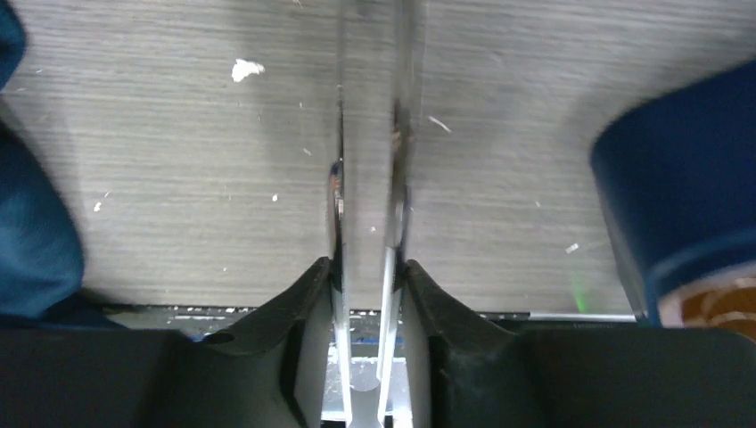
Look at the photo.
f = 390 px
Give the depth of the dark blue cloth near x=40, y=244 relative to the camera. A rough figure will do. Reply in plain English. The dark blue cloth near x=40, y=244 lies at roughly 16 cm from the camera.
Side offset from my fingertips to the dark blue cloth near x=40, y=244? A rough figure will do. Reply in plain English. Seen from the wrist camera, the dark blue cloth near x=40, y=244 is offset from the fingertips by 14 cm left.
